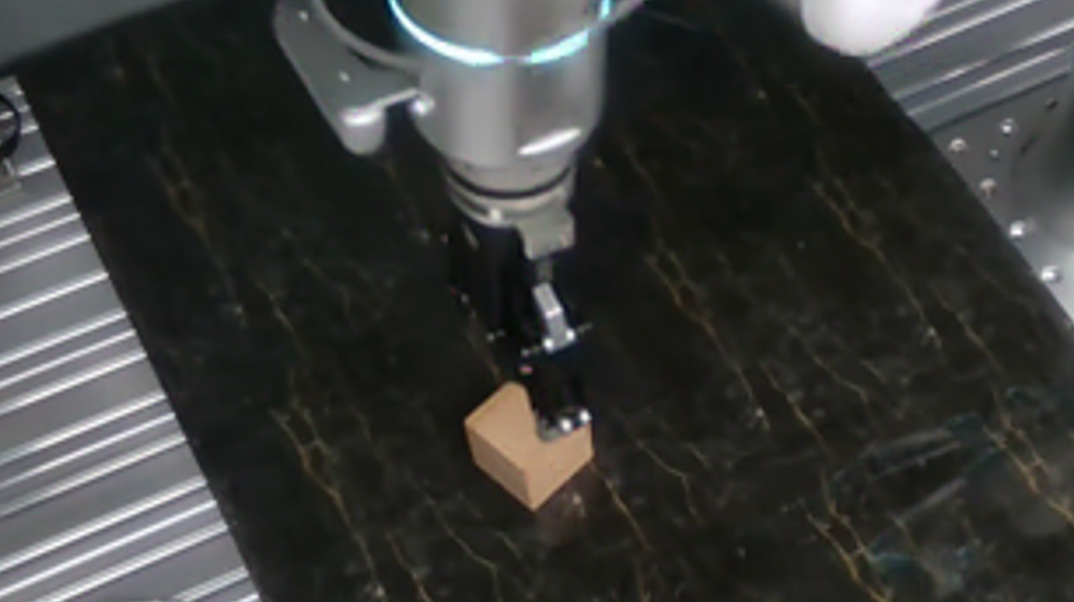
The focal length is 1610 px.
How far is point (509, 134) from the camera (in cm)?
76.2
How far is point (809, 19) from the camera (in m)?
0.698
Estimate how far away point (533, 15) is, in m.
0.705
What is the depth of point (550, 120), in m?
0.763
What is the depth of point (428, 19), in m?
0.711
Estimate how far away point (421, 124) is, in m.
0.780
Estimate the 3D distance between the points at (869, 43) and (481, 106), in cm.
18.2
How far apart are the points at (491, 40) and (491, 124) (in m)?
0.052
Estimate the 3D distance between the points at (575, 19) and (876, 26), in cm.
13.5
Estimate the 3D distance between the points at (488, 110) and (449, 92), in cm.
1.9
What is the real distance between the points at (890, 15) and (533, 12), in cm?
15.5
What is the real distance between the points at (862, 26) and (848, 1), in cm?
1.8
